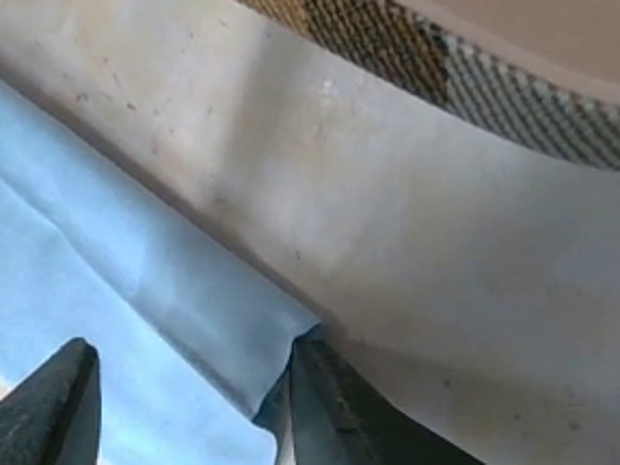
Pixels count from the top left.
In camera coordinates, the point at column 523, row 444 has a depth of 5 inches.
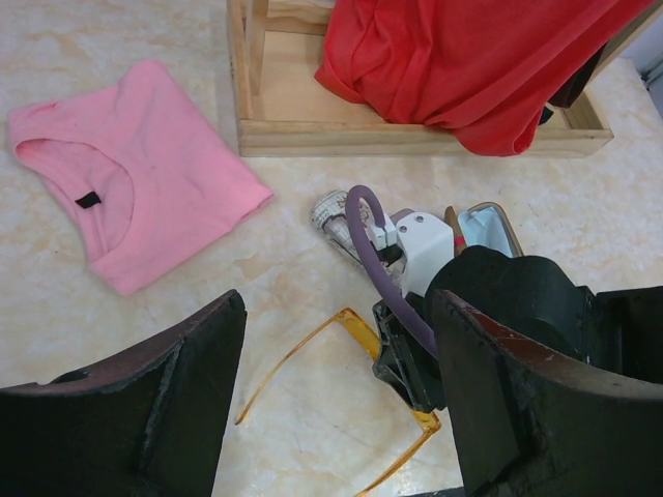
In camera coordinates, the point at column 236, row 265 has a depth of 18 inches.
